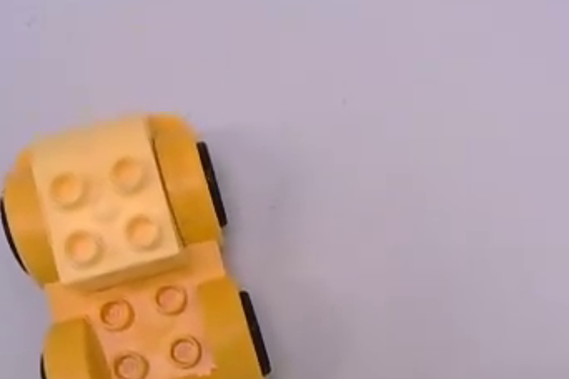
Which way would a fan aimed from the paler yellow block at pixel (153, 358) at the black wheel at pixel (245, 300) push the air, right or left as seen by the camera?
Right.
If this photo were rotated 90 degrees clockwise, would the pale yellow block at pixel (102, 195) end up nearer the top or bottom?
Top.
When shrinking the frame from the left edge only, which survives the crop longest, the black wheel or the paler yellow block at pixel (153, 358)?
The black wheel.
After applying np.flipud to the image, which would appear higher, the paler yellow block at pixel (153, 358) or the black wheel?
The paler yellow block.
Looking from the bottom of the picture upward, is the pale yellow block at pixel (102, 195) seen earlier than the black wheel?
No.
